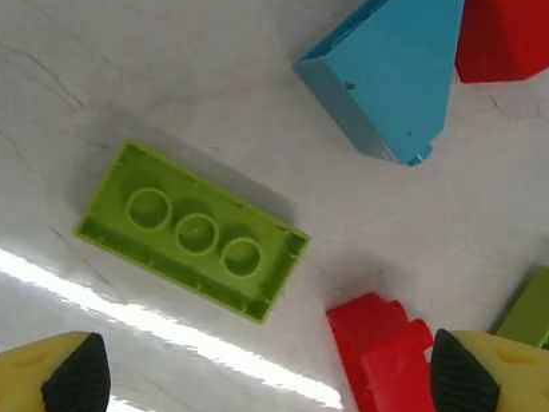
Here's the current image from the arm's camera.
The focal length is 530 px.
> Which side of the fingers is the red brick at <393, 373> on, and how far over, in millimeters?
37 to the right
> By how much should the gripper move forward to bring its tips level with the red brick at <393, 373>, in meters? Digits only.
0.043
